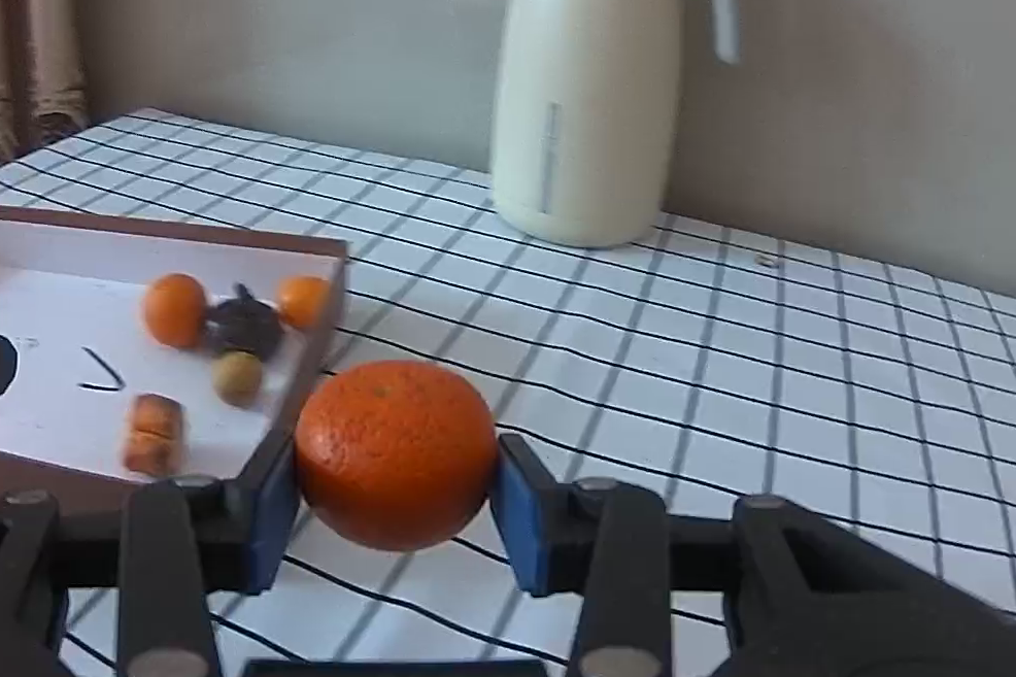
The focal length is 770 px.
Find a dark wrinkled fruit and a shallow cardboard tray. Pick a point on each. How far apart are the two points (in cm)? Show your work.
Dark wrinkled fruit: pixel (240, 324), depth ≈ 40.2 cm
Shallow cardboard tray: pixel (57, 281), depth ≈ 47.7 cm
Difference in the image plane ≈ 14.6 cm
Depth difference = 47.7 − 40.2 = 7.5 cm
Total distance = √(difference in the image plane² + depth difference²) = √(14.6² + 7.5²) = 16.4 cm
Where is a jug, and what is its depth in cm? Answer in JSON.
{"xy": [596, 12], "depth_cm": 48.0}
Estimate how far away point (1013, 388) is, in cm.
39.4
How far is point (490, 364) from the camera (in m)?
0.429
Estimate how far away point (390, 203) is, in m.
0.615
